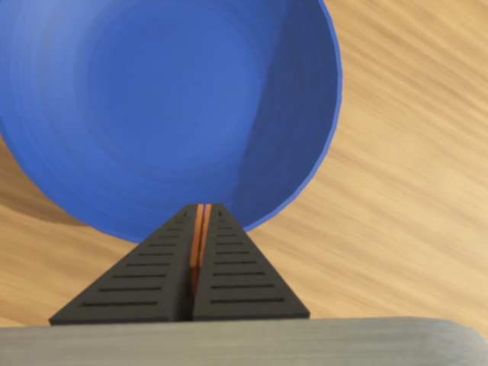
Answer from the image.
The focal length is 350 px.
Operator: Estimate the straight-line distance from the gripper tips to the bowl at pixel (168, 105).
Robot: roughly 0.113 meters
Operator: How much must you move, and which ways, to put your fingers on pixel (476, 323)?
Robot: right 0.196 meters / down 0.158 meters / forward 0.075 meters
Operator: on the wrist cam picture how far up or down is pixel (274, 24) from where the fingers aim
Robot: up 0.048 meters
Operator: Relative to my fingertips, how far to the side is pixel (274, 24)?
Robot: right 0.036 meters
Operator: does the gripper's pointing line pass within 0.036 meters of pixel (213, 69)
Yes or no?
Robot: yes
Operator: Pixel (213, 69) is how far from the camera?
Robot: roughly 0.214 meters
